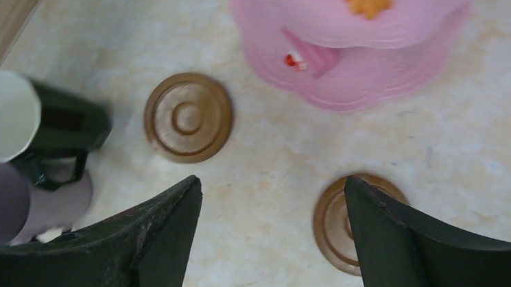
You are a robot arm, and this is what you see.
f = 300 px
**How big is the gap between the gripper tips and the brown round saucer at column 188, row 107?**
~240 mm.

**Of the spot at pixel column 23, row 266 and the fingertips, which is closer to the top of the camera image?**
The fingertips.

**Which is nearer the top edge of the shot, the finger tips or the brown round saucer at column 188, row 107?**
The brown round saucer at column 188, row 107.

